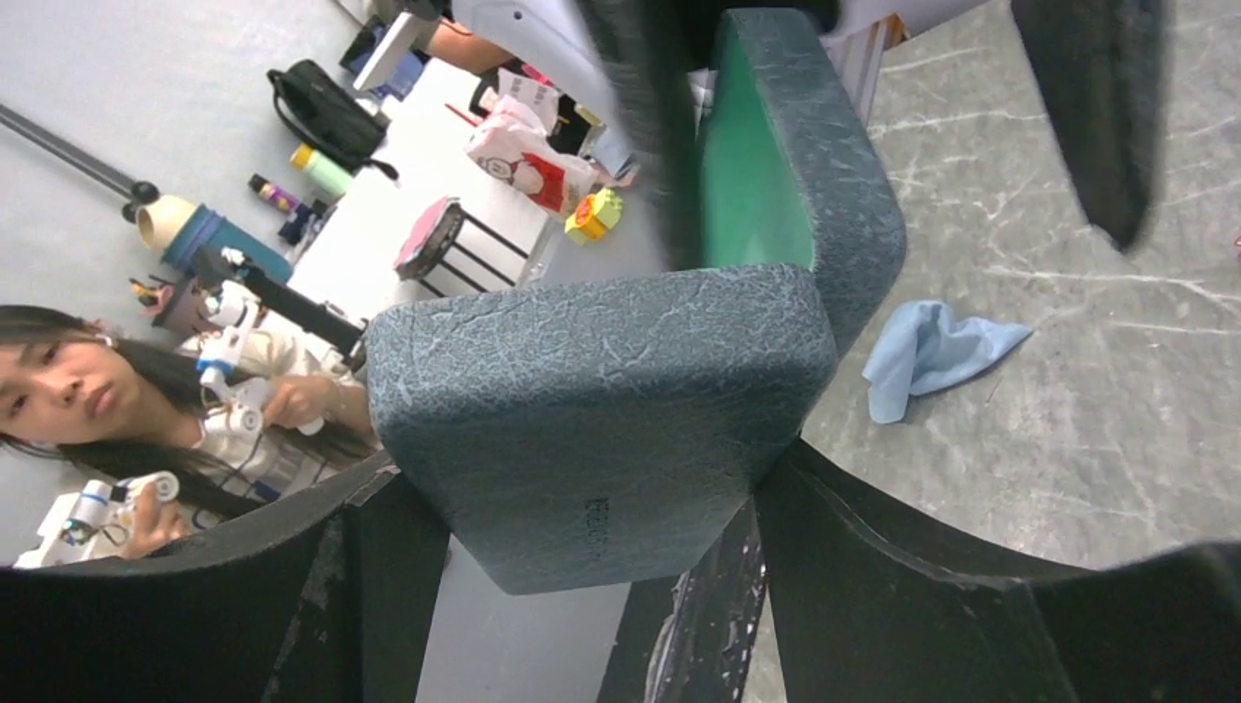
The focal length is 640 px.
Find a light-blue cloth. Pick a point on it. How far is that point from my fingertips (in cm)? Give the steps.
Where the fingertips would meet: pixel (607, 428), depth: about 14.9 cm
Light-blue cloth: pixel (932, 352), depth: about 39.4 cm
Forward = object depth - fingertip depth = 39.4 - 14.9 = 24.5 cm
Right of the fingertips: about 19.3 cm
Down from the fingertips: about -1.6 cm
Straight-line distance = sqrt(forward^2 + right^2 + down^2) = sqrt(24.5^2 + 19.3^2 + (-1.6)^2) = 31.2 cm
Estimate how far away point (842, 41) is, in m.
0.697
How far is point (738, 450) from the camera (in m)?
0.105
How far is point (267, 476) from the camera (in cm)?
95.0
